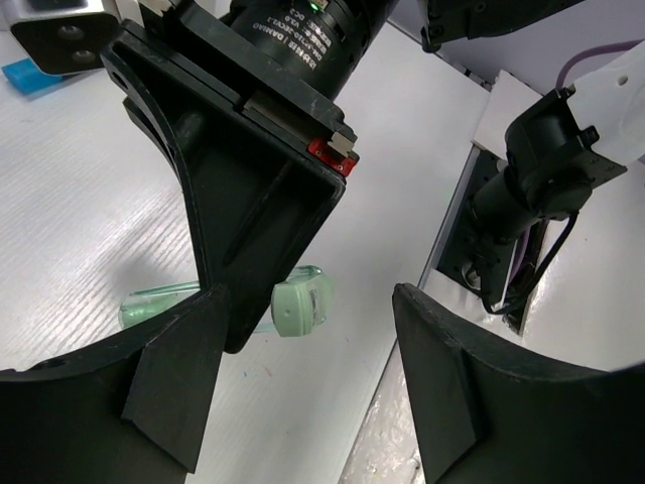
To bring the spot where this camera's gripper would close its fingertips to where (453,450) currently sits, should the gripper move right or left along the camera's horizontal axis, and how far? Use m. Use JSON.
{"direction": "right", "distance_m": 0.033}

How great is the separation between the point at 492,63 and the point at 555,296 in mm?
366

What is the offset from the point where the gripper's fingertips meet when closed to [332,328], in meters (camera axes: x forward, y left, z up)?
(0.169, -0.011, -0.049)

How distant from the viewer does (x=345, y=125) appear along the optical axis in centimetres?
14.9

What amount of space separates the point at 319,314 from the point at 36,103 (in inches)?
12.59

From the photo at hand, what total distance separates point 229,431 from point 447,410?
0.706 ft

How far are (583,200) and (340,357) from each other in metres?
0.235

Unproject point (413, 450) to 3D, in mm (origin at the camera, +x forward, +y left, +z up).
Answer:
(295, -66, -152)

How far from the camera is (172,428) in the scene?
0.096 m

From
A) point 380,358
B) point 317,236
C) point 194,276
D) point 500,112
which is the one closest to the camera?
point 194,276

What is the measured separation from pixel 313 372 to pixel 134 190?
0.202 m

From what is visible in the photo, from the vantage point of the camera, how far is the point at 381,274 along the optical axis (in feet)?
1.175

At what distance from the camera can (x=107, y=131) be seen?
0.328 meters

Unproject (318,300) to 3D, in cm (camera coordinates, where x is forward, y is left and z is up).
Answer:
(15.2, 0.2, -2.0)

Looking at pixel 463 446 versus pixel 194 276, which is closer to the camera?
pixel 463 446

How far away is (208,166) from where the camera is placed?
0.147 metres

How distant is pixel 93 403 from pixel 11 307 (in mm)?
247

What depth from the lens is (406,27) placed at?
570 mm

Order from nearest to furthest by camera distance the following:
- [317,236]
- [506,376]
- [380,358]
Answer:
[506,376], [380,358], [317,236]

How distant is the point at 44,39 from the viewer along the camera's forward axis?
163 millimetres

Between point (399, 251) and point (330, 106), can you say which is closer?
point (330, 106)

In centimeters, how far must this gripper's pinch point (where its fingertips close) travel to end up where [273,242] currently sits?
2.3

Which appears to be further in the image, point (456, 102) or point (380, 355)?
point (456, 102)

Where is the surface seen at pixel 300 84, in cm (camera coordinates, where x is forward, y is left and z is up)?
(14.4, 0.9, 6.0)

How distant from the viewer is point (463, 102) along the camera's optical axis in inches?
20.64

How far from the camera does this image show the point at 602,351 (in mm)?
410

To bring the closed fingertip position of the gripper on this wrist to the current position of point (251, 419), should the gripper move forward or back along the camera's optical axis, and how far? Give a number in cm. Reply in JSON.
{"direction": "forward", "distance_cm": 11.8}
